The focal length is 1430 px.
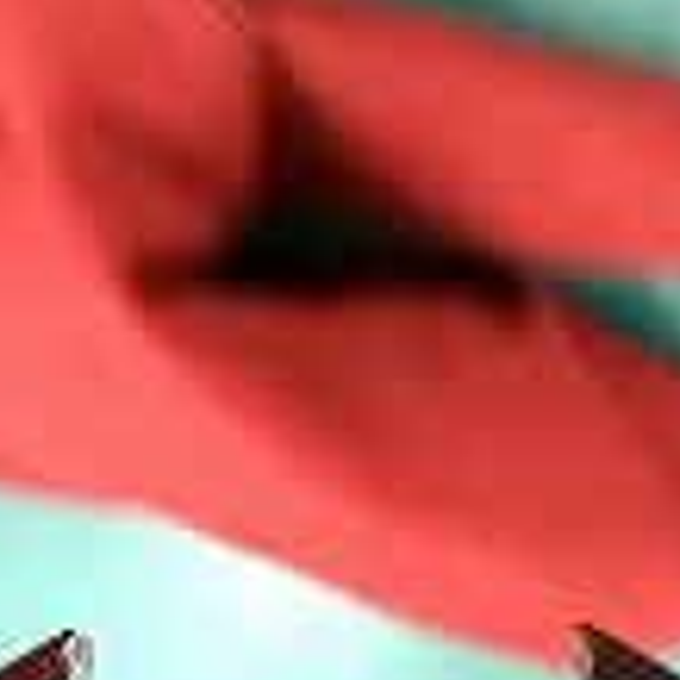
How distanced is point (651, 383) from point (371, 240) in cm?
6.7

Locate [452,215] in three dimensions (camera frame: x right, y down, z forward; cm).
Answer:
(2.3, -2.5, 29.8)

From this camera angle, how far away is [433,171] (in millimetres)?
292

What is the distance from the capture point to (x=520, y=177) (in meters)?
0.291

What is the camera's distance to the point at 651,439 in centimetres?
30.1

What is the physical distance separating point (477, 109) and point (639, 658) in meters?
0.155

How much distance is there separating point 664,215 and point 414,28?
0.062m

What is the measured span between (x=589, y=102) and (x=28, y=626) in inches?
8.60

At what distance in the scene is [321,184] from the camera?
0.300 m

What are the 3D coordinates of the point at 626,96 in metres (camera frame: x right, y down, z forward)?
(0.055, -0.047, 0.286)

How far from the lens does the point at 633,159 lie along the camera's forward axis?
0.941 feet

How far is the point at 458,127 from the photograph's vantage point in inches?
11.35

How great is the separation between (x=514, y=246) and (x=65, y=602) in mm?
173

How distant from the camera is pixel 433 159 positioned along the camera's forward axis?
0.291 meters

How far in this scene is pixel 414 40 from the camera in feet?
0.942

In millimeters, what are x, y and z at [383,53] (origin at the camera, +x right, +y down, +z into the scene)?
(8, -56, 287)

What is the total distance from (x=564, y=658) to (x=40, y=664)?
0.578ft

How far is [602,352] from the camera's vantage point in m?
0.301
